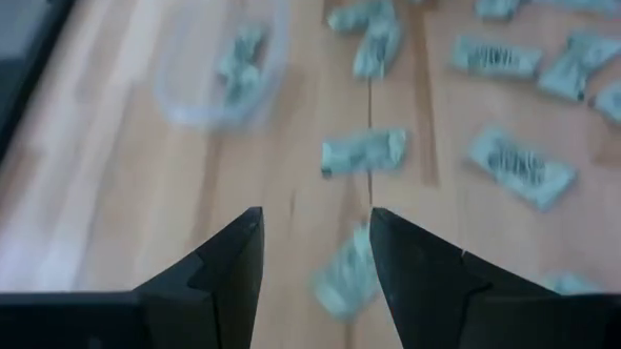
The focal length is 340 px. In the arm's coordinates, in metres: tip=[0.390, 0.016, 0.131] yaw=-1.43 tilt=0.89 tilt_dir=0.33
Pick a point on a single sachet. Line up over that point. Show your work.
Single sachet: pixel (345, 273)
Spot straight below the gripper: (348, 286)
Gap right in the image ≈ -0.001 m
Gap up in the image ≈ 0.007 m
Image right, in the arm's axes = (cos(yaw), sin(yaw)) = (cos(-1.43), sin(-1.43)) = (0.140, -0.990)
Image up, in the arm's axes = (-sin(yaw), cos(yaw)) = (0.990, 0.140)
Move = gap right × image right + gap up × image up = -0.001 × (0.140, -0.990) + 0.007 × (0.990, 0.140) = (0.007, 0.002) m
New position = tip + move = (0.390, 0.016) + (0.007, 0.002) = (0.397, 0.018) m
Distance to move = √(0.007² + 0.002²) = 0.007 m
Already lined up (within 0.02 m)? 0.007 < 0.02, so yes
